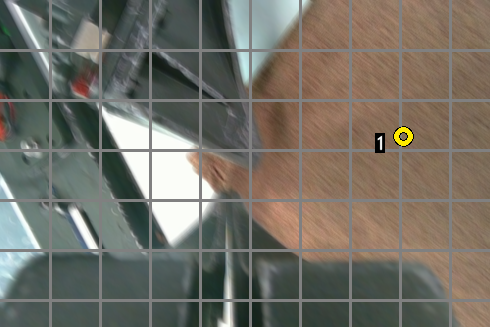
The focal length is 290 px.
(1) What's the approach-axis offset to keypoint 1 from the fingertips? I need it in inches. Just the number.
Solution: 0.9
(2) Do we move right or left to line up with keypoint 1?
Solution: right
